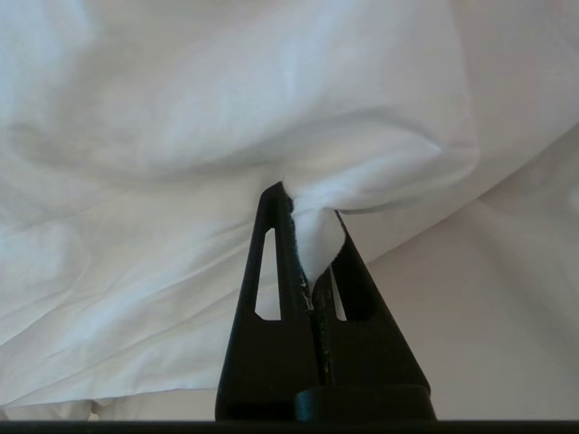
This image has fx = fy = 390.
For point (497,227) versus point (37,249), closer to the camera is point (497,227).
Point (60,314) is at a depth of 0.188 m.
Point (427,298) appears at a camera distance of 0.171 m.
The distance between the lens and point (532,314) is 0.150 m.
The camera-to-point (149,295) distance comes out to 0.158 m.
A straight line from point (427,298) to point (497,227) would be 0.041 m long.
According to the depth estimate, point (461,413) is 0.156 m from the camera.
